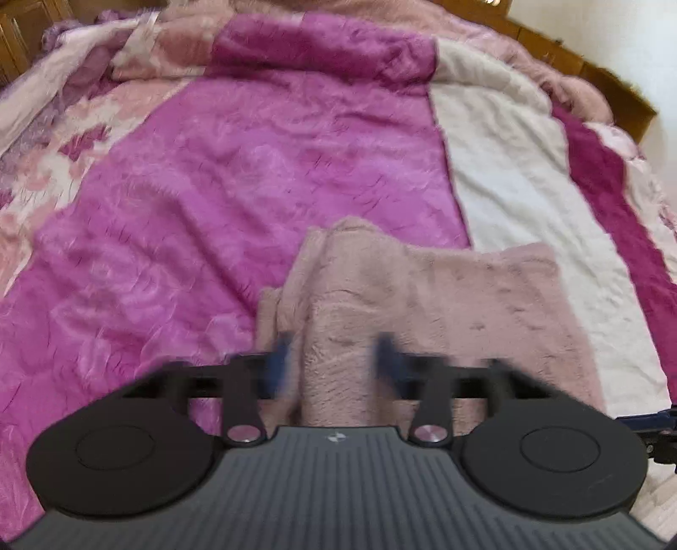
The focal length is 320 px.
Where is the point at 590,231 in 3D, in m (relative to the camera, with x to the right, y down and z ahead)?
(0.351, -0.049, 0.339)

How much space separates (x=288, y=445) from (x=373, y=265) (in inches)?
4.59

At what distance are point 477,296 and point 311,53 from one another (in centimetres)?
45.7

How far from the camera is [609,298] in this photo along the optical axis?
26.7 centimetres

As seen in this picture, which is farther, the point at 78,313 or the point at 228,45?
the point at 228,45

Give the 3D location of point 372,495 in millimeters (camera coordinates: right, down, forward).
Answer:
(5, 38, 42)

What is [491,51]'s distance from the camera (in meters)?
0.581

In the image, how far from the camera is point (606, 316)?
0.802ft

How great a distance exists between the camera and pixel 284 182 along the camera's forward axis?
281 mm

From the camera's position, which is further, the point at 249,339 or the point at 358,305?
the point at 249,339

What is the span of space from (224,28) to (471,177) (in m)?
0.454

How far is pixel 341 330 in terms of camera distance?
0.441 feet

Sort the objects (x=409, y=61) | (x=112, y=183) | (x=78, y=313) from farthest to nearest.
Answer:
(x=409, y=61), (x=112, y=183), (x=78, y=313)

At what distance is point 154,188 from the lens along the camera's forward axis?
0.250 metres

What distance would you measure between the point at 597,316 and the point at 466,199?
0.647 feet

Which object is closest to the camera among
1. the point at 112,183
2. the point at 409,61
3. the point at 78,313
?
the point at 78,313

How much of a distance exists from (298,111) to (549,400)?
42.3cm

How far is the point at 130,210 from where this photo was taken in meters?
0.235

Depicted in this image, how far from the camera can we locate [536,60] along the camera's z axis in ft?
5.226

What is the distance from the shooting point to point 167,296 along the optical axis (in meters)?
0.194

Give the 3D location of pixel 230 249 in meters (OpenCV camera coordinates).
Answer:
(-0.078, -0.012, 0.219)
